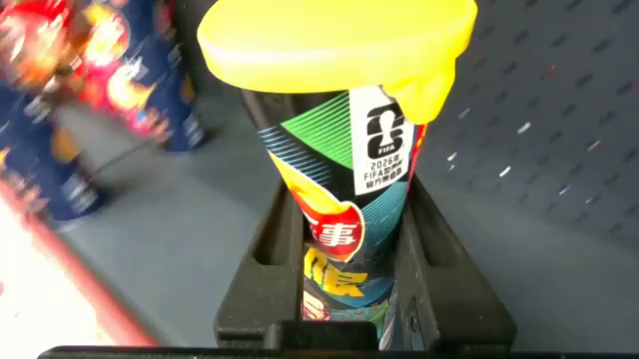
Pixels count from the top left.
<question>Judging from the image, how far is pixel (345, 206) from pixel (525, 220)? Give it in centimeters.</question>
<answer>Just about 31 cm.</answer>
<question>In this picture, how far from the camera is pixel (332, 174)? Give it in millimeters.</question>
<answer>Estimated at 72 mm.</answer>
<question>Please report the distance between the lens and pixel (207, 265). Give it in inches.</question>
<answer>It's about 12 in away.</answer>
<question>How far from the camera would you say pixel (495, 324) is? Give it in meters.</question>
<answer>Close to 0.07 m.</answer>
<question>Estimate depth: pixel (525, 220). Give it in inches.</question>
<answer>That's 13 in.</answer>
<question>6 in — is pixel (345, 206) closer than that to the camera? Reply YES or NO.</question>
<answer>YES.</answer>
